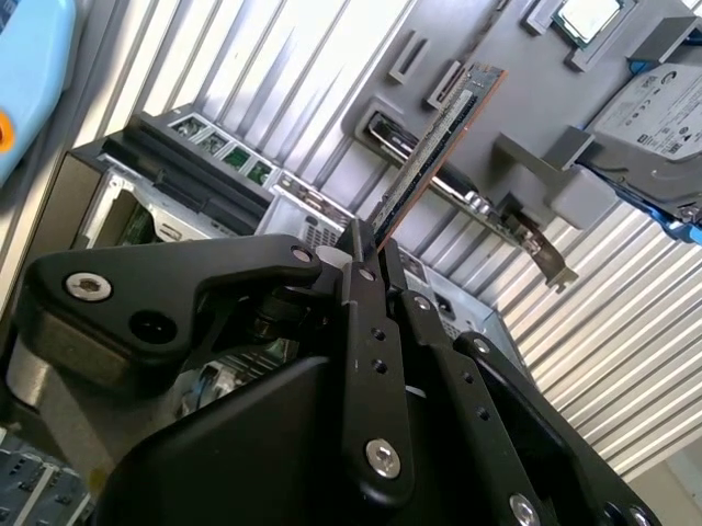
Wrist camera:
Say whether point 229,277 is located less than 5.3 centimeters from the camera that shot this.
No.
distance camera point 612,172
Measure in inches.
About 12.1 inches.
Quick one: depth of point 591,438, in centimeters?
That's 53.6 centimeters.
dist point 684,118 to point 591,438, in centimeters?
I get 41.7 centimeters.
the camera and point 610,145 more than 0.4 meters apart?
No.
